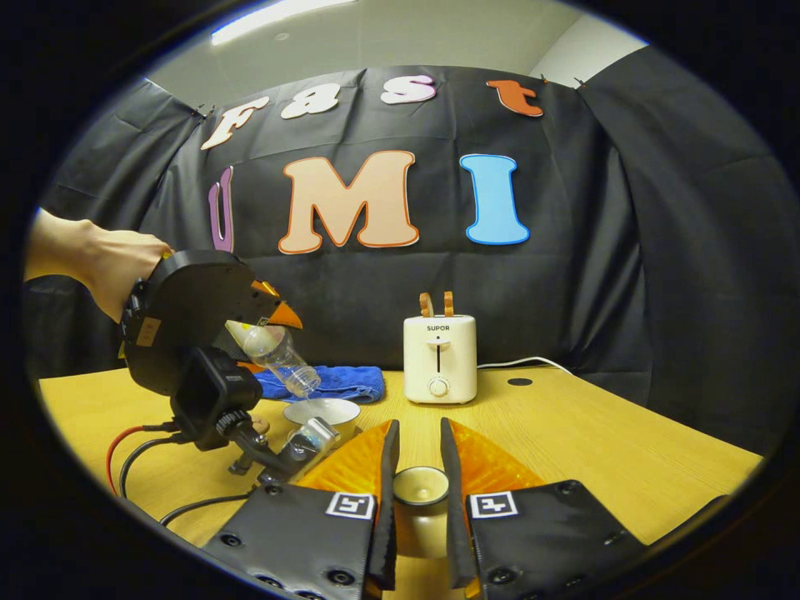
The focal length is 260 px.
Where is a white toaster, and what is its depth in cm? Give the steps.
Pixel: (439, 336)
Endpoints: (403, 359), (476, 359)
Size in pixels = 476 - 403 = 73 px
Actual size ≈ 12.7 cm
Distance = focal length · actual size / size in pixels = 260 · 12.7 / 73 = 45.2 cm
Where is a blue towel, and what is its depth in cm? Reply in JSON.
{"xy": [353, 384], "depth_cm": 47.1}
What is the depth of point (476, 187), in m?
0.651
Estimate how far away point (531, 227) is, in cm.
64.2
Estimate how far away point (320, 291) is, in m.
0.679
